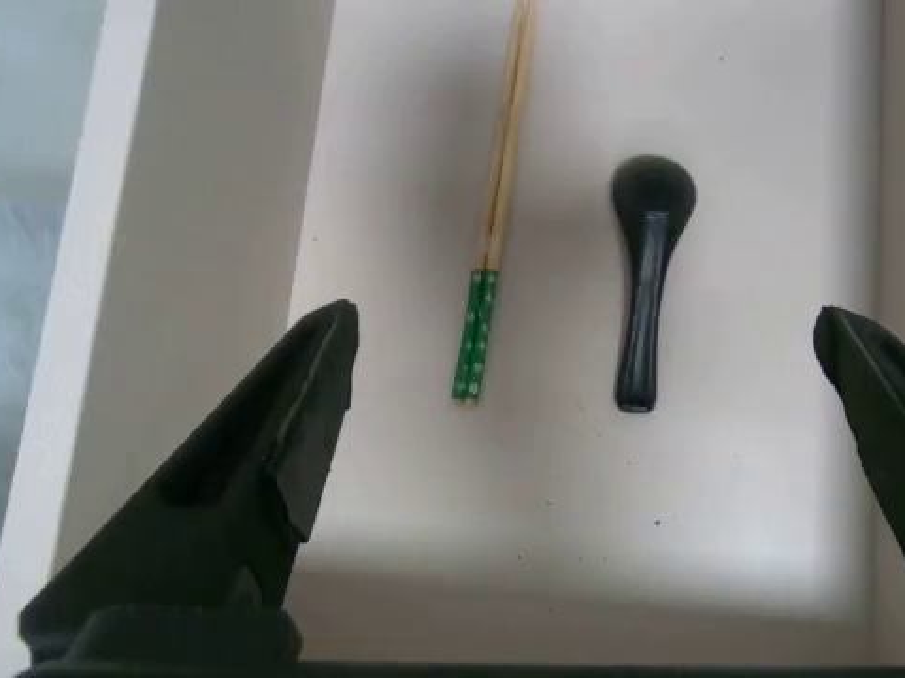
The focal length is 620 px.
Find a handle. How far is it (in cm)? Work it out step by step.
Pixel: (638, 360)
Opposite edges: (634, 412), (650, 213)
Size in pixels = sqrt((650 - 634)**2 + (412 - 213)**2) = 200 px
Actual size ~ 10.4 cm
Depth = focal length * actual size / size in pixels = 620 * 10.4 / 200 = 32.2 cm
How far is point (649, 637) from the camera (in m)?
0.318
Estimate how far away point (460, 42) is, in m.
0.293
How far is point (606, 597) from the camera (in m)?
0.321
